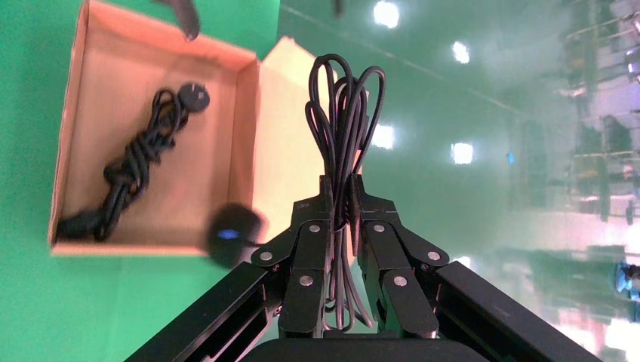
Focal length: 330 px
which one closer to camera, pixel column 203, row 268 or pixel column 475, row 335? Pixel column 475, row 335
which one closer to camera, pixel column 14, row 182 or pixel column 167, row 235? Pixel column 14, row 182
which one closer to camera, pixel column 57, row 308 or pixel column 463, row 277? Pixel column 463, row 277
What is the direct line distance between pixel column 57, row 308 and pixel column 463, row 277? 15.2 inches
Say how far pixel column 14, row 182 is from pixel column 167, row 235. 5.7 inches
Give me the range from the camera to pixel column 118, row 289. 13.7 inches
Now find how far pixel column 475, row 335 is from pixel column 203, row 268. 14.7 inches
